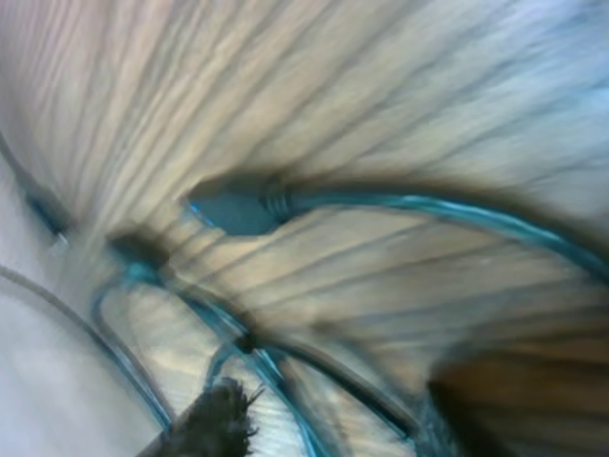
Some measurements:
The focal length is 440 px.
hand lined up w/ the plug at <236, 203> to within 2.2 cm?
no
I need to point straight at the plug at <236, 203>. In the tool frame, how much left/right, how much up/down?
left by 2.6 cm, up by 3.3 cm
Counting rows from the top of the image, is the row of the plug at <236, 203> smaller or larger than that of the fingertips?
smaller
